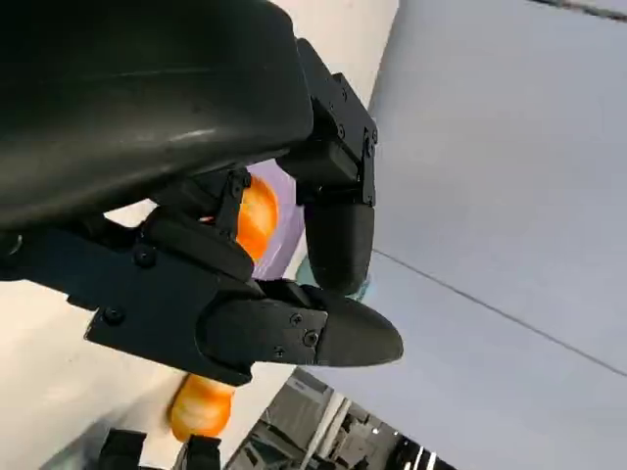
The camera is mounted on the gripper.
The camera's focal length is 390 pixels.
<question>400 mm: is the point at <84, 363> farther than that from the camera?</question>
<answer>No</answer>
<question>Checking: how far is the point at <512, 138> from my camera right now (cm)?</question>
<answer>48.0 cm</answer>
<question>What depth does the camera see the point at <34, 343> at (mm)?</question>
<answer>207 mm</answer>
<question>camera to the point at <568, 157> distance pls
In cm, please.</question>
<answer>45.6 cm</answer>
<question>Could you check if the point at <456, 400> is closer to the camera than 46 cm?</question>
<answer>No</answer>
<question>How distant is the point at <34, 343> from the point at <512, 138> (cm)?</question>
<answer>51.5 cm</answer>
